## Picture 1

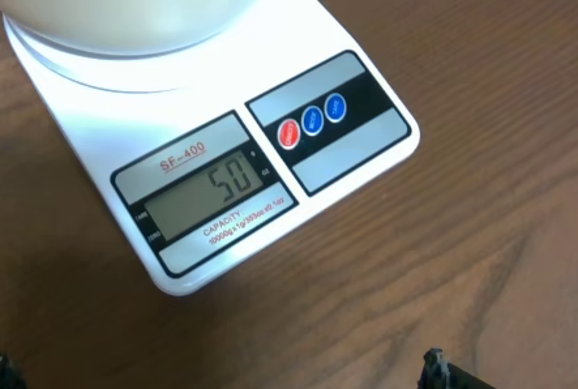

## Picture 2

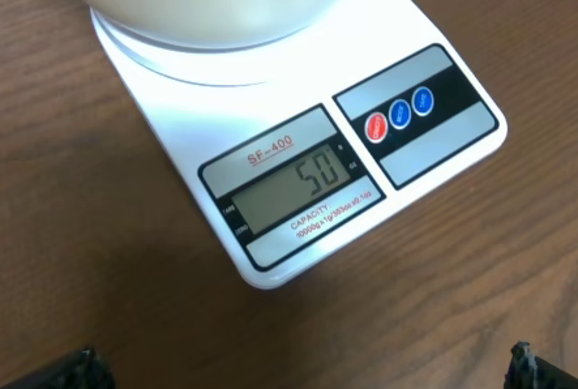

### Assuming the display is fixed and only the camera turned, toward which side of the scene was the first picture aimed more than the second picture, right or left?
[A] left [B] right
[B]

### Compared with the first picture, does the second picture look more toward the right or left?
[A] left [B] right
[A]

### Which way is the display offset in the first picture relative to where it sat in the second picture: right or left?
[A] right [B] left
[B]

